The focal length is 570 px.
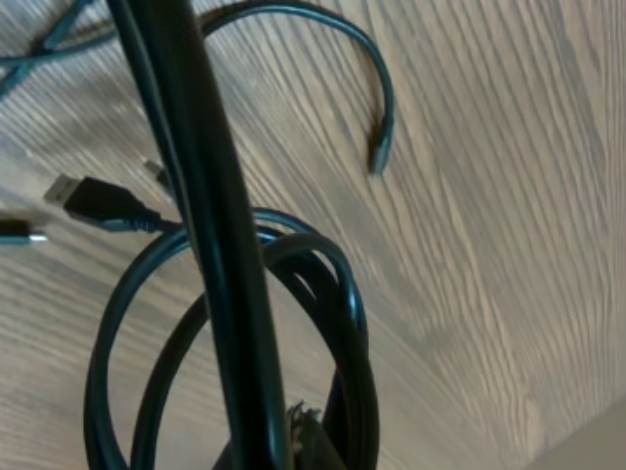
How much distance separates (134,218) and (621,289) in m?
0.536

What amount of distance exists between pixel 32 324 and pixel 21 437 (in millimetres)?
100

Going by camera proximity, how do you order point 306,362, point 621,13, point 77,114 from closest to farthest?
point 77,114
point 621,13
point 306,362

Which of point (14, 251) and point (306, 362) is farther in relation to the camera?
point (306, 362)

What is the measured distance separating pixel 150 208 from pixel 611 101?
0.316 m

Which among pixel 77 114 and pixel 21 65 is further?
pixel 77 114

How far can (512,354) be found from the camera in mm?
588

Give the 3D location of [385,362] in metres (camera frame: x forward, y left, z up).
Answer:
(0.482, -0.061, -0.109)

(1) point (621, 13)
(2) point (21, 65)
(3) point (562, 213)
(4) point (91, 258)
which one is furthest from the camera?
(3) point (562, 213)

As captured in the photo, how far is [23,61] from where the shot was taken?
209 mm

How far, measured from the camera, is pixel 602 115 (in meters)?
0.399

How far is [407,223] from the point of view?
377 mm

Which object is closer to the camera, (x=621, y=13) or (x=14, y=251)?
(x=14, y=251)

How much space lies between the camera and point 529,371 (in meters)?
0.642

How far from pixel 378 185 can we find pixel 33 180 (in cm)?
18.9

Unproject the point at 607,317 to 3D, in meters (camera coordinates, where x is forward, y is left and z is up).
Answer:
(0.642, -0.328, -0.092)

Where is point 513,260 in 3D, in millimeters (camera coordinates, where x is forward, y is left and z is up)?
(469, -163, -21)

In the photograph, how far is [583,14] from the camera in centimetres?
33.0

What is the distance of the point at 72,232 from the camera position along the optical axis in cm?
26.6

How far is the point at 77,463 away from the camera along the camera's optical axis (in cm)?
38.1

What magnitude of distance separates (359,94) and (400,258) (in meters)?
0.142

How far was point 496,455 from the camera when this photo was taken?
779 millimetres

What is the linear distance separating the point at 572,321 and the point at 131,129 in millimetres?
523
